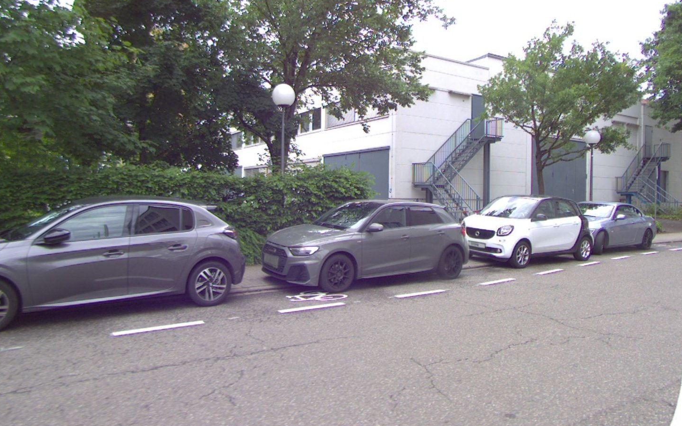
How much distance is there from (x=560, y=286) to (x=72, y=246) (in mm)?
7311

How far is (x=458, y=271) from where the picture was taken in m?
9.29

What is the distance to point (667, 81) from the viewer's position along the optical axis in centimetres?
2837

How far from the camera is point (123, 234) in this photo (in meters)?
5.77

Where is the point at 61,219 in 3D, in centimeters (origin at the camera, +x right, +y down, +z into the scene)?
(-336, 7, 546)

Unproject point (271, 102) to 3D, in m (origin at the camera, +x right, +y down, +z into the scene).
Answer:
(-1.87, -2.88, 12.40)

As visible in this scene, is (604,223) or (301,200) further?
(604,223)

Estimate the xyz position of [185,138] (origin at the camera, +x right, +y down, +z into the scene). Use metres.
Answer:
(-4.60, -2.13, 13.51)

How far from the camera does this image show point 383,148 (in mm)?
22111

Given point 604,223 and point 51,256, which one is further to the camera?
point 604,223

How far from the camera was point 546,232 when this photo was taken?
1090 cm

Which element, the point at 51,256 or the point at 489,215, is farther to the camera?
the point at 489,215

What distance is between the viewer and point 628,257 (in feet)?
38.7

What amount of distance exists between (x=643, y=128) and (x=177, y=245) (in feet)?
123

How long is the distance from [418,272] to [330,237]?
8.60 feet

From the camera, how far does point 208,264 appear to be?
634cm

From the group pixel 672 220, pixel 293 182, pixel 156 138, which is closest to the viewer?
pixel 293 182

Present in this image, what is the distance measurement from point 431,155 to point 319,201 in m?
13.2

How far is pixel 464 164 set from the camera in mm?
24096

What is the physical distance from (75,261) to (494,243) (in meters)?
8.16

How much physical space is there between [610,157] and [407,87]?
25.8 m

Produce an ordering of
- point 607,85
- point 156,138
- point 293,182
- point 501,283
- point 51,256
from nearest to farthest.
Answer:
point 51,256, point 501,283, point 293,182, point 156,138, point 607,85

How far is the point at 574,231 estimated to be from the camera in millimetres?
11681
